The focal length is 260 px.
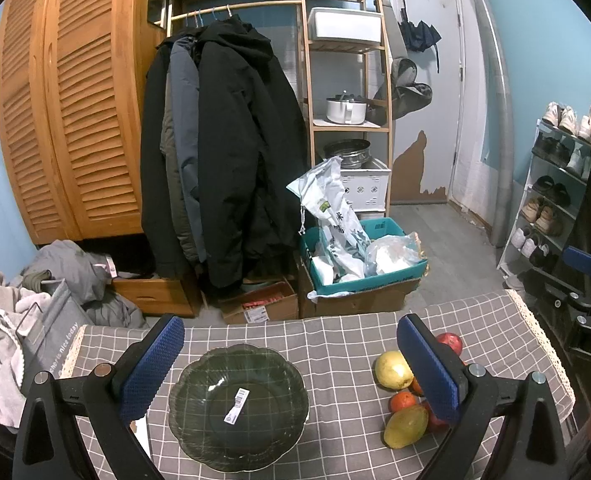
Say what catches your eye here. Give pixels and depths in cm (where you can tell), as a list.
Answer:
- wooden shelf [351, 128]: 80.3 cm
- dark green glass bowl [239, 406]
- teal crate [364, 259]: 74.5 cm
- shoe rack [551, 192]
- yellow pear [394, 369]: 37.4 cm
- mango [406, 426]: 27.8 cm

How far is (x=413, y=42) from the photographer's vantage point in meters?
1.10

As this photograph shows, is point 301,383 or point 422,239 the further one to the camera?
point 422,239

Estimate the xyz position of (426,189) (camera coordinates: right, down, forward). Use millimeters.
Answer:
(1030, -397, 1816)

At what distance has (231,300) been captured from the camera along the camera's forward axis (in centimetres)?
90.4

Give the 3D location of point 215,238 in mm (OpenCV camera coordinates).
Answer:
(-205, -3, 640)

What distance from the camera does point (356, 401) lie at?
37.3cm

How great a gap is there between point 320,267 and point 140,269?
2.362 ft

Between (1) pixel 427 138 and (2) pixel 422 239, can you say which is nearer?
(2) pixel 422 239

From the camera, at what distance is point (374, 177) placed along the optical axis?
2.812 ft

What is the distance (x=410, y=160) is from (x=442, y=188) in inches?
16.21

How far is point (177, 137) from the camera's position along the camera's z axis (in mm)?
549

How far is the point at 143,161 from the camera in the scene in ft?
1.93

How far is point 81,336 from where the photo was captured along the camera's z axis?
43.6cm

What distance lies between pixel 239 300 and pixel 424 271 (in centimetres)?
64.6

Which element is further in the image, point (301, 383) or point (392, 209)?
point (392, 209)

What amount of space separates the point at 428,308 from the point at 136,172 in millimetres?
860

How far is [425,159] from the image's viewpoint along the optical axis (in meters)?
1.68
